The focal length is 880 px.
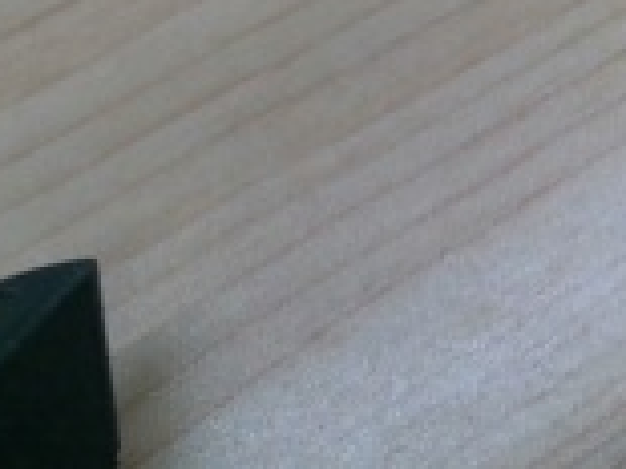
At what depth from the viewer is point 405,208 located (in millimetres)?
138

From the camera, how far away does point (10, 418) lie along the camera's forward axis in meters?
0.080

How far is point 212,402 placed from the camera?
5.09 inches

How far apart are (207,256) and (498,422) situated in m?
0.051

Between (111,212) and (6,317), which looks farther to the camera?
(111,212)

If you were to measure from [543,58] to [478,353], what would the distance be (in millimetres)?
55

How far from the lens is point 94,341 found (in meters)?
0.095

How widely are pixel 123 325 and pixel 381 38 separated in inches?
2.57

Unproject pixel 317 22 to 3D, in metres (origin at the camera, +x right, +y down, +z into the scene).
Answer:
(0.001, -0.038, 0.157)

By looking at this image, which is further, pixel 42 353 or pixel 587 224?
pixel 587 224

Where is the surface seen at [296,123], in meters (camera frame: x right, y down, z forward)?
(-0.002, -0.019, 0.148)

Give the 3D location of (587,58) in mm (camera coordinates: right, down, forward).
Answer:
(47, -30, 147)

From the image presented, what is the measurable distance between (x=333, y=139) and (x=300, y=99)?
1.0 cm

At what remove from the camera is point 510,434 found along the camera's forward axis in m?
0.122

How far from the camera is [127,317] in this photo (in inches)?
5.37

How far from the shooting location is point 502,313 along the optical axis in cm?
13.0

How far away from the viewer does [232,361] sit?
0.431 feet

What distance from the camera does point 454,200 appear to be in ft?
0.453

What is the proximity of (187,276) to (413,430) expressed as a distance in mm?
42

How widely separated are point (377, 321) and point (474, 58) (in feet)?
0.167

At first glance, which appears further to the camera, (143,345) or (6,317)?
(143,345)
